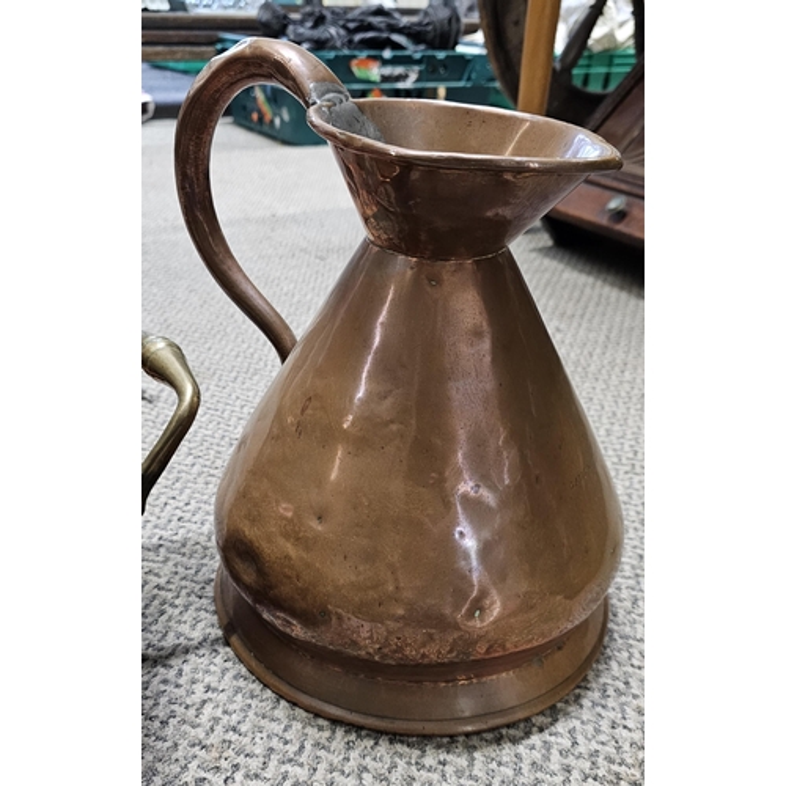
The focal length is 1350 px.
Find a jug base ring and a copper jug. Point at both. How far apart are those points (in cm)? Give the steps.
Jug base ring: at (398, 692), depth ≈ 65.2 cm
Copper jug: at (411, 426), depth ≈ 62.2 cm
Difference in the image plane ≈ 13.0 cm
Depth difference = 65.2 − 62.2 = 3.0 cm
Total distance = √(difference in the image plane² + depth difference²) = √(13.0² + 3.0²) = 13.3 cm
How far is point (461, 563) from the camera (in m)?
0.621
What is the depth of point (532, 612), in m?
0.634
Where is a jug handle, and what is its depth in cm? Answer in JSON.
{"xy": [197, 157], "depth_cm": 68.1}
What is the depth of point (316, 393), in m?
0.642
